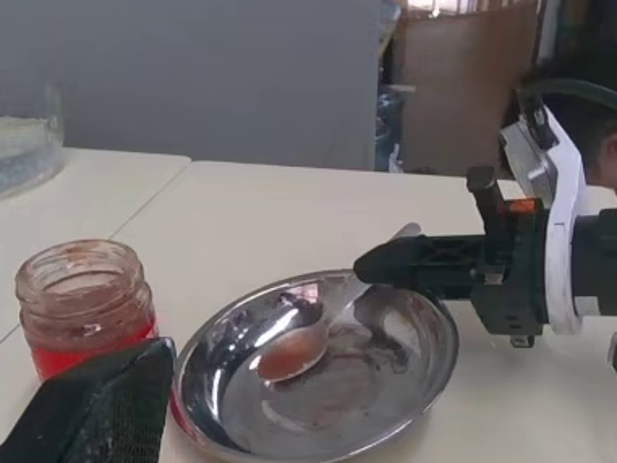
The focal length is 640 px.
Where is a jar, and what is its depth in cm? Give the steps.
Location: (85, 292)
Endpoints: (22, 323), (143, 278)
Size in pixels = sqrt((143 - 22)**2 + (323 - 278)**2) = 129 px
True size ~ 5.5 cm
Distance = focal length * true size / size in pixels = 640 * 5.5 / 129 = 27.3 cm
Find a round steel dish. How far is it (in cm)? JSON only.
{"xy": [386, 368], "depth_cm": 33.5}
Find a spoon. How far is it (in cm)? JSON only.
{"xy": [293, 353], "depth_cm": 34.2}
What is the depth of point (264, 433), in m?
0.301
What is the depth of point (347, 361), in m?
0.341
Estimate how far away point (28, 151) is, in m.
0.569
